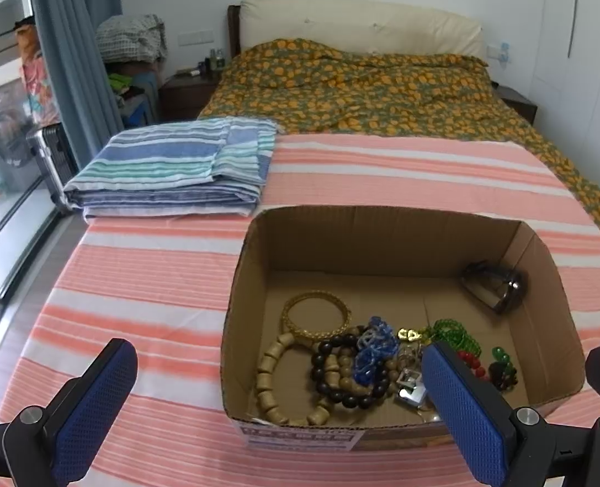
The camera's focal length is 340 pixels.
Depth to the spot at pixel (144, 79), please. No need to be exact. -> 1886 millimeters
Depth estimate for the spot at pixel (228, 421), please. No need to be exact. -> 260 millimeters
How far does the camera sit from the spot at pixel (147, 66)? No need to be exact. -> 1874 millimeters
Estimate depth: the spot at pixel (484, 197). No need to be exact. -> 509 millimeters
